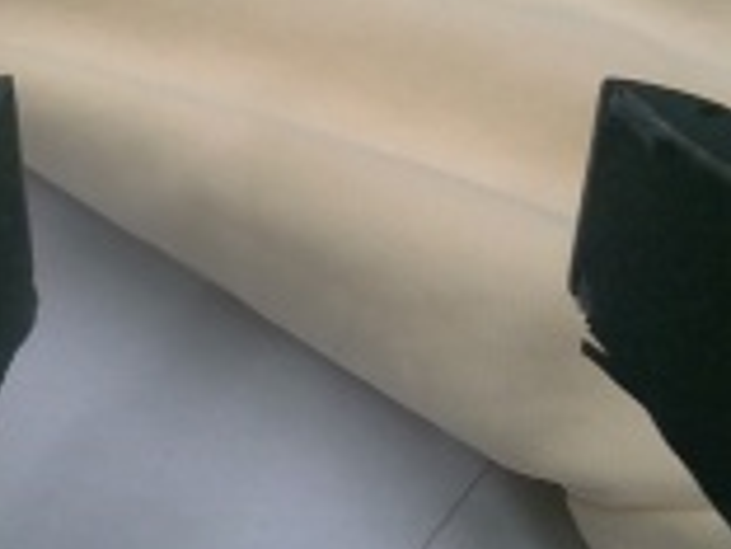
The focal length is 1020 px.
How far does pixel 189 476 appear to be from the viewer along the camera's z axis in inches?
6.23

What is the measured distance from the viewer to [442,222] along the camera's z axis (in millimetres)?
158

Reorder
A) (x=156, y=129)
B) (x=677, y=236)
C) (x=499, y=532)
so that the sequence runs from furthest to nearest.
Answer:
(x=499, y=532) > (x=156, y=129) > (x=677, y=236)

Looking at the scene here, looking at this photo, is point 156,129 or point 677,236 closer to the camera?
point 677,236

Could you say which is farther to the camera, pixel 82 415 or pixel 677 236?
pixel 82 415

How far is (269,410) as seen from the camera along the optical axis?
0.17m

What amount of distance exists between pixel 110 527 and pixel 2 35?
7.9 cm

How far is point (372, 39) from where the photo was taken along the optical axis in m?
0.18

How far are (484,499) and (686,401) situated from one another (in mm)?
83

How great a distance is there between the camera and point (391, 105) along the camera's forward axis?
0.596 ft

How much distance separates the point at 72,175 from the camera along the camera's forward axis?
15.8 centimetres

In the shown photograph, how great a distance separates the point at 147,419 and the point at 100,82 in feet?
0.18

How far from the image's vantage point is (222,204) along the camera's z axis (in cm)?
15.5

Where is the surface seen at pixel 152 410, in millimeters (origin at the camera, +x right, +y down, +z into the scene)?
(-35, 22, 161)

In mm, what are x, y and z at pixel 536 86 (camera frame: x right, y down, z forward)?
(30, -34, 187)

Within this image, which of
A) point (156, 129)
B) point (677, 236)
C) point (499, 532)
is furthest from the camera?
point (499, 532)

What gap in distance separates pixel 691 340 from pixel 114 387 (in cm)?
9.5

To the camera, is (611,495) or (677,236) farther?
(611,495)

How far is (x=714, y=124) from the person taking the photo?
0.329 feet

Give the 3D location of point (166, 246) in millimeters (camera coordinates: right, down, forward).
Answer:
(-33, -5, 164)

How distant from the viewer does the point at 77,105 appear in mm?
152

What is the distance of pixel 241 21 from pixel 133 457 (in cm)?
7.5
